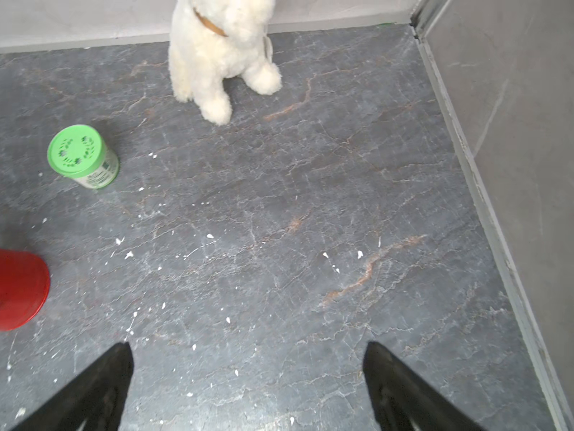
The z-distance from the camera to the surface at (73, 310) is 26.9 centimeters.
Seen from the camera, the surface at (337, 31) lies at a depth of 45.4 centimeters.
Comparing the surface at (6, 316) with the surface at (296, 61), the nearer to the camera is the surface at (6, 316).
